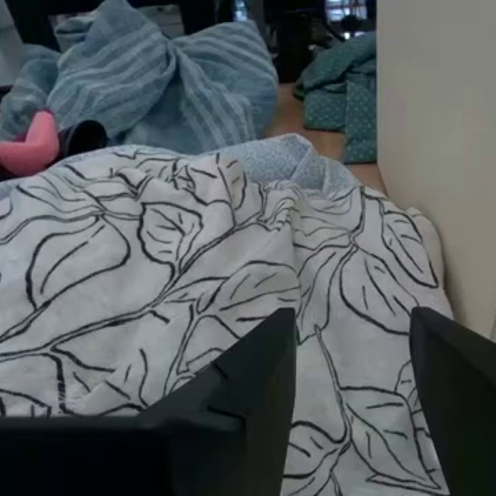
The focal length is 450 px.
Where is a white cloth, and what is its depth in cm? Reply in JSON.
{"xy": [73, 290], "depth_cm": 16.3}
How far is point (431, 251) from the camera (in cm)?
22.3
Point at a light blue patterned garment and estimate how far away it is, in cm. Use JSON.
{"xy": [177, 94], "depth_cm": 48.6}
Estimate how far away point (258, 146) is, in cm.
33.9
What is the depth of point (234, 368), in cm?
7.3
